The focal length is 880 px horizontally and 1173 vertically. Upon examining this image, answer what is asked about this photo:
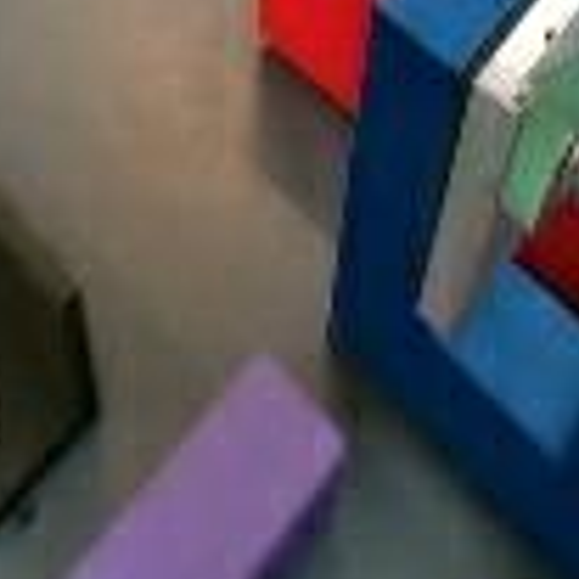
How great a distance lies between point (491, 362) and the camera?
23.0cm

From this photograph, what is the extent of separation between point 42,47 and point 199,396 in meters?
0.127

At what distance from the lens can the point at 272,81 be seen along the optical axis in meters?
0.318

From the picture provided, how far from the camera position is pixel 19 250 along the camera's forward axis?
218mm

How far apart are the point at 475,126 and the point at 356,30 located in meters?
0.176

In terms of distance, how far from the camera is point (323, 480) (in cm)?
22.0

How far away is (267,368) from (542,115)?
0.128m

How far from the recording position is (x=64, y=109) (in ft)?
1.006

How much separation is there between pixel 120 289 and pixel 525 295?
121 mm

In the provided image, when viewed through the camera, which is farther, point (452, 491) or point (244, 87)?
point (244, 87)

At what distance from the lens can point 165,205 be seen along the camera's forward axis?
0.291 metres

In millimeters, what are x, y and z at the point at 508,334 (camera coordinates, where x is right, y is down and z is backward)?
(56, 9, -234)

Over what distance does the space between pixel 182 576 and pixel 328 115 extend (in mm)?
149

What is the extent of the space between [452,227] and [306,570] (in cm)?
12.7

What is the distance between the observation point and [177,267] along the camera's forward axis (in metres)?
0.280

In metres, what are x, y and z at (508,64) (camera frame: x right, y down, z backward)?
(0.028, -0.022, -0.115)

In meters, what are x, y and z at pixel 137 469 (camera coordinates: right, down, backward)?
(-0.044, 0.038, -0.249)

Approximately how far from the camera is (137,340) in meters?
0.267

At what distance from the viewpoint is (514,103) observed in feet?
0.372
